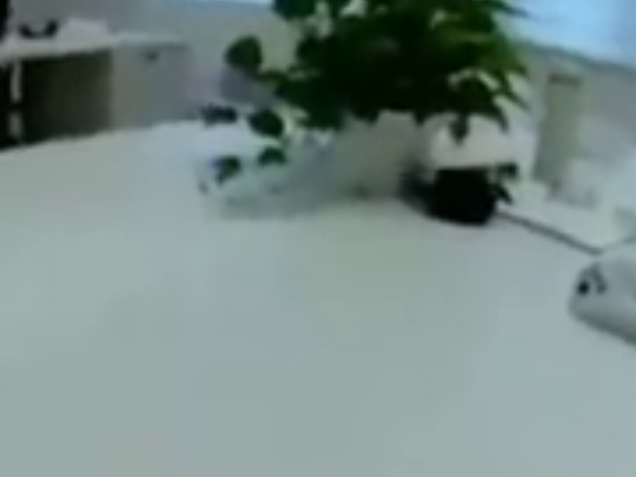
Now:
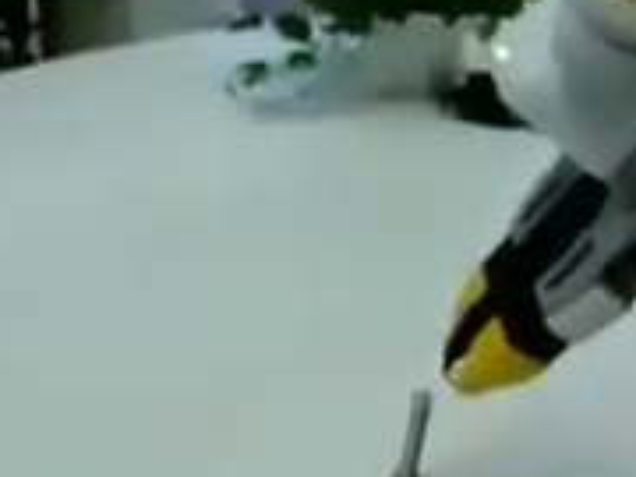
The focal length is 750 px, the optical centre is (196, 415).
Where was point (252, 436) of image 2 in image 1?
out of view
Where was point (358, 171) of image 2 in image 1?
[325, 270]
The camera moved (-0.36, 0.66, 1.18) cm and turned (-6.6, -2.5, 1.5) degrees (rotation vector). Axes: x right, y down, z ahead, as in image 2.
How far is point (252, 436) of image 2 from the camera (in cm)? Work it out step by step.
In image 1: out of view, so can't triangulate
Depth by eye ≈ 42.6 cm
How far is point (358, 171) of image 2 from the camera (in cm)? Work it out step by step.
In image 1: (325, 270)
Lens distortion: too large to triangulate
Depth by eye ≈ 73.8 cm
